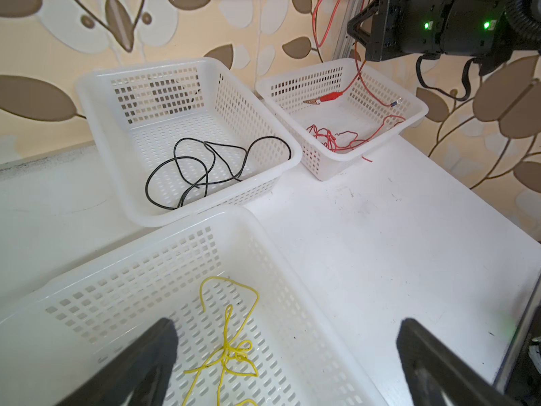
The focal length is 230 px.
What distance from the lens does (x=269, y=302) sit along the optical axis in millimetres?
292

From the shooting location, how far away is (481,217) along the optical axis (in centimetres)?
46.9

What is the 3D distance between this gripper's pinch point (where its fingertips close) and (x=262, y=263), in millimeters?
191

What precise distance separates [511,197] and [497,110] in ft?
0.67

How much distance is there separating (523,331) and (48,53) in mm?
872

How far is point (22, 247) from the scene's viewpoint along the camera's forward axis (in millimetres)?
354

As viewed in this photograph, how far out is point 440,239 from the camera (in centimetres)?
42.4

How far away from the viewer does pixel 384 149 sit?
56.9 centimetres

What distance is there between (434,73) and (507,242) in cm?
41.4

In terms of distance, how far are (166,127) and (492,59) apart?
0.55 m

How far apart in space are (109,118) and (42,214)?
0.18 m

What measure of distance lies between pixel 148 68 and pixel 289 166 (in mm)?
348

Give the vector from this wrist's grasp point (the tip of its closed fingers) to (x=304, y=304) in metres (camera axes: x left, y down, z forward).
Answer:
(-0.029, 0.050, 0.143)

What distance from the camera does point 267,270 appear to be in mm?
277

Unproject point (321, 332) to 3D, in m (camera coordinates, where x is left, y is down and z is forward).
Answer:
(-0.052, 0.121, 0.224)

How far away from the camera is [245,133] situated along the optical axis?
0.48 m

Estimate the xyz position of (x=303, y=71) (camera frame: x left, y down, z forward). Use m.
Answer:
(-0.082, -0.294, 0.536)

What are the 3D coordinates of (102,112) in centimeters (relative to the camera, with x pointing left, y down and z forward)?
(28.4, -14.4, 41.0)

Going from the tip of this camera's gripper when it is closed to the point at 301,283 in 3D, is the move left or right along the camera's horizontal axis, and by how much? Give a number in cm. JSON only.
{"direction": "right", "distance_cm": 2.8}

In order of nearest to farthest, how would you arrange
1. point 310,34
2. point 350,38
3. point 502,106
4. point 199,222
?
point 199,222 < point 502,106 < point 310,34 < point 350,38

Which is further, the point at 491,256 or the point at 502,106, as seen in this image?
the point at 502,106

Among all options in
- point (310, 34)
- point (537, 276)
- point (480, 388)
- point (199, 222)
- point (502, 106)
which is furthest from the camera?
point (310, 34)

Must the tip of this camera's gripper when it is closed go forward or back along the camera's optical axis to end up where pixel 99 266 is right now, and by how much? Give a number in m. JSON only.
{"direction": "forward", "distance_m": 0.146}

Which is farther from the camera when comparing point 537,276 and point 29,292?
point 537,276

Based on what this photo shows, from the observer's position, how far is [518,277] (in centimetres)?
39.2

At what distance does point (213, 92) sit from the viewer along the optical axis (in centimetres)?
53.7

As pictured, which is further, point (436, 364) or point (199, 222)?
point (199, 222)
